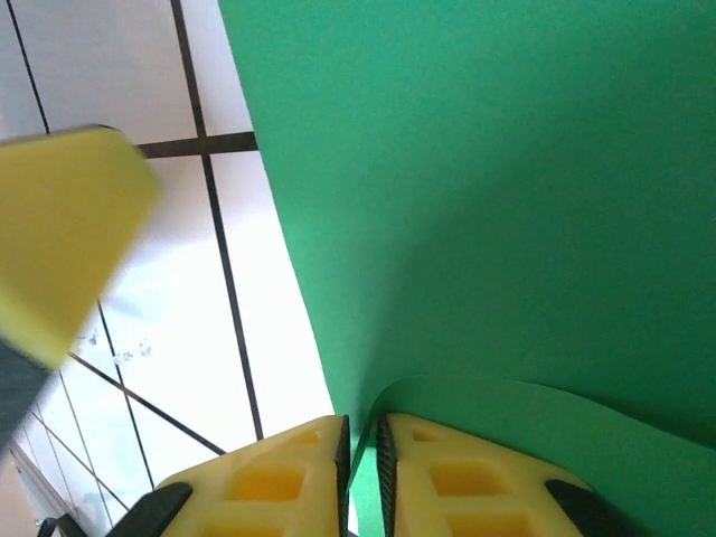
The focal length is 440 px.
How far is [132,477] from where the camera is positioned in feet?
0.763

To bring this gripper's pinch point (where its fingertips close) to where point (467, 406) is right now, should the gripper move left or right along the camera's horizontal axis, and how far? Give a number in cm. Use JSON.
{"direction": "right", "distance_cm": 1.7}

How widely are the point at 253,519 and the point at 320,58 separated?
0.236 ft

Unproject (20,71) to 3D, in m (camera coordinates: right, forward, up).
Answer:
(-0.125, 0.162, 0.075)

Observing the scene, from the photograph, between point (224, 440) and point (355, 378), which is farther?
point (224, 440)

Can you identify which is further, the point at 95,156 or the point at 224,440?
the point at 224,440

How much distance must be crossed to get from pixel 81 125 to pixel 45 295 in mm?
104

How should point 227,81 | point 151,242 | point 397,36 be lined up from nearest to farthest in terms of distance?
point 397,36, point 227,81, point 151,242

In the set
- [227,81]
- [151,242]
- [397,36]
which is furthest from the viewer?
[151,242]

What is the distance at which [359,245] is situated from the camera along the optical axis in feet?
0.271

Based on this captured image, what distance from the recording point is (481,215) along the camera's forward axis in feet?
0.212

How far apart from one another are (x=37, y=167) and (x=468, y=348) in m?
0.074

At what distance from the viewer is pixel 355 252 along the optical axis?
8.4 cm

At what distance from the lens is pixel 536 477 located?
2.52 inches

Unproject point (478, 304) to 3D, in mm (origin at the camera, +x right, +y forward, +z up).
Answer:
(19, 70, -5)

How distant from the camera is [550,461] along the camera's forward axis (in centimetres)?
6.6

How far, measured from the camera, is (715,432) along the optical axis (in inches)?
2.16

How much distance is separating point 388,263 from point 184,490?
0.048m

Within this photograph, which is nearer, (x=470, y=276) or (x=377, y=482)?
(x=470, y=276)

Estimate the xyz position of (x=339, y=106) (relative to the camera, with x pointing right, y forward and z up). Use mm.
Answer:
(-3, 76, 29)

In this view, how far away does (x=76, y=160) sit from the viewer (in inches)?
2.88

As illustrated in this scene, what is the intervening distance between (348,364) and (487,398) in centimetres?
3.3

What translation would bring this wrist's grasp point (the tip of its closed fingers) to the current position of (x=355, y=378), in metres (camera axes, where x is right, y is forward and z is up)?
(-0.003, 0.001, 0.012)

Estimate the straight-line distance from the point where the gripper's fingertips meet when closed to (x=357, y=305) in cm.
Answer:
2.8

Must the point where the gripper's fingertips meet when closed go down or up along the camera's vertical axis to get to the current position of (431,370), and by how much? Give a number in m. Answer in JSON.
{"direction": "up", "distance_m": 0.017}

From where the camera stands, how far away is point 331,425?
0.270 feet

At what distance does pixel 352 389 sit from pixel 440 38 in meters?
0.069
